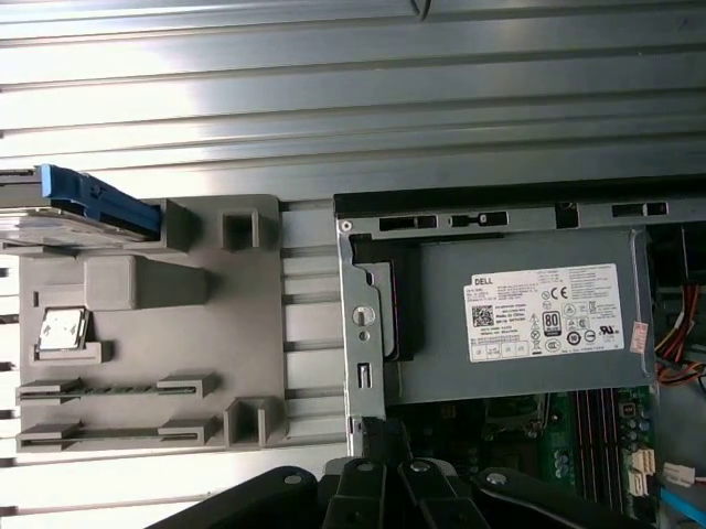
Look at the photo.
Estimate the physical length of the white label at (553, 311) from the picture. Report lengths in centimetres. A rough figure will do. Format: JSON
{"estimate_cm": 8}
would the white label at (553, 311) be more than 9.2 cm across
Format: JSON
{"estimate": false}
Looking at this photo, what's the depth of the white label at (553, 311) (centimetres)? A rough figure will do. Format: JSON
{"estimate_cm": 21}
